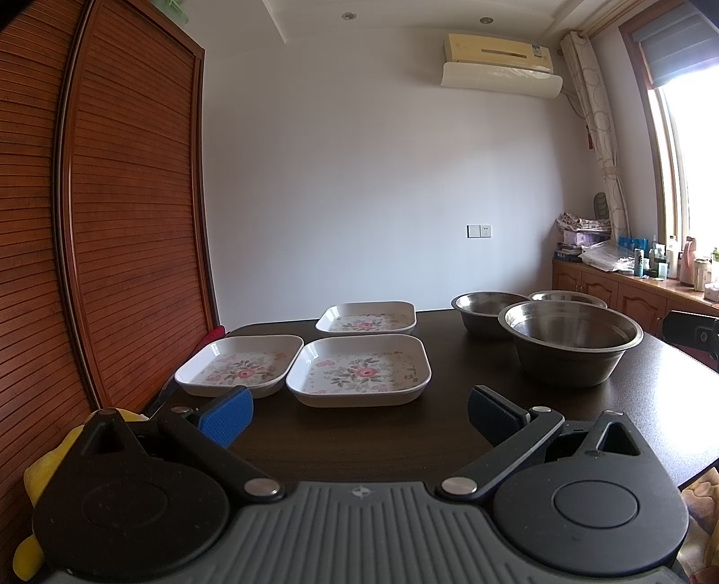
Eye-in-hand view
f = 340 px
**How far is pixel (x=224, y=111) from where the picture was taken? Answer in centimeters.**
197.7

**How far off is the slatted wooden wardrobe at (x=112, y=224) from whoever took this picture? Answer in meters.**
0.719

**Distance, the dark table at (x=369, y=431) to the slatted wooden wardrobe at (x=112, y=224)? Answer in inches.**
35.3

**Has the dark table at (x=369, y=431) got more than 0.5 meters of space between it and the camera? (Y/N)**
N

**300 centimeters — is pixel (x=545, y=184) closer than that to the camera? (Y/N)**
Y

